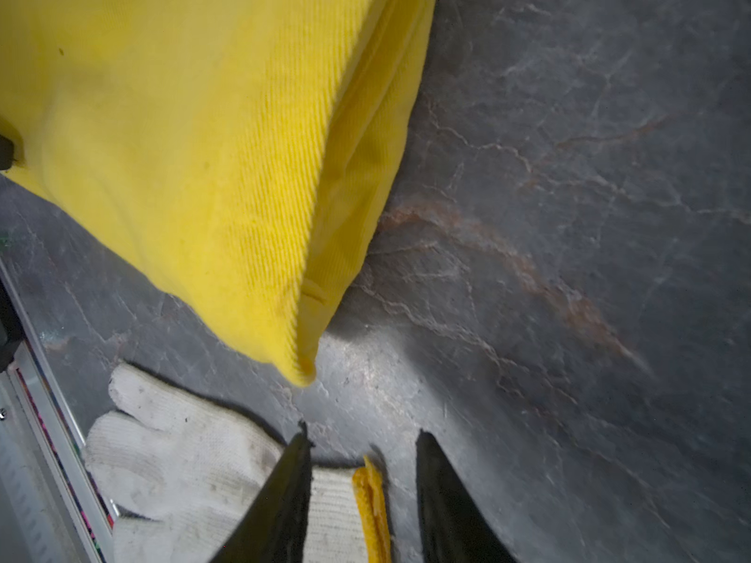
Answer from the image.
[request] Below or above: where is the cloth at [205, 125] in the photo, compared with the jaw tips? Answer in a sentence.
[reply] The cloth at [205, 125] appears above the jaw tips in the photo.
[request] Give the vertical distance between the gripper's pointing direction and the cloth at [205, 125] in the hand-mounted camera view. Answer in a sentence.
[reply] That's 83 millimeters up, gripper frame.
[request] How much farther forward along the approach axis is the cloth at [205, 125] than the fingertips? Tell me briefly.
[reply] Estimated 48 millimeters.
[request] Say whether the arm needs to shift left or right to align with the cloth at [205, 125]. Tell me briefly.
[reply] My answer: left.
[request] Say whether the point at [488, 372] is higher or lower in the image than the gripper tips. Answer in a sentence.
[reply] In the image, the point at [488, 372] appears higher than the gripper tips.
